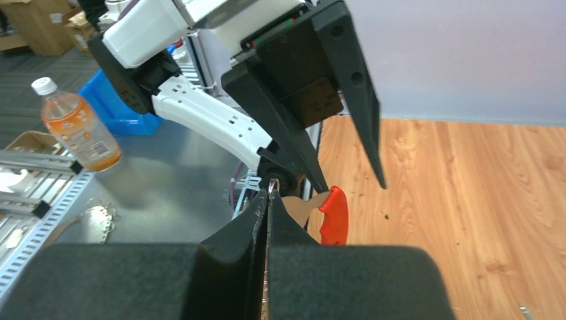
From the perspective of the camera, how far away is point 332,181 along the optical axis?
548 mm

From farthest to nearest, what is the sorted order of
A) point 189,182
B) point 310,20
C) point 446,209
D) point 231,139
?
point 189,182 > point 446,209 > point 231,139 > point 310,20

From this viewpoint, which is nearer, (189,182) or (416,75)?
(189,182)

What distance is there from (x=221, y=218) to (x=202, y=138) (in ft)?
0.733

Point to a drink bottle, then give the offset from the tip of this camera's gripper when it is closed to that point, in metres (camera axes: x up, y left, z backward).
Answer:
(76, 123), offset (0.085, 0.369, -0.374)

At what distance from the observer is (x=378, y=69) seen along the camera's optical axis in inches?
24.85

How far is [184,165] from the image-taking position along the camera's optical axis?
0.608 m

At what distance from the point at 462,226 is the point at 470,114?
0.324m

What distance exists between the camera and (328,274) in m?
0.031

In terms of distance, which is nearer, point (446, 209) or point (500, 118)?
point (446, 209)

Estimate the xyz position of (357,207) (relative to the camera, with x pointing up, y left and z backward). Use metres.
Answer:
(-0.086, -0.135, -0.505)

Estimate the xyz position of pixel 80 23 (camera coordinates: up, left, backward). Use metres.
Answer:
(1.207, 1.790, -2.543)

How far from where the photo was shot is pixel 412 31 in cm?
55.9

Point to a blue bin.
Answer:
[117,107]

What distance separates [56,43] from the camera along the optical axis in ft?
9.154

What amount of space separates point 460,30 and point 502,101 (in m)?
0.206

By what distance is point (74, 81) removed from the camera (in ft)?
8.143

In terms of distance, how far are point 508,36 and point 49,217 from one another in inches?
37.01

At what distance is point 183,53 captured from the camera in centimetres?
79.2
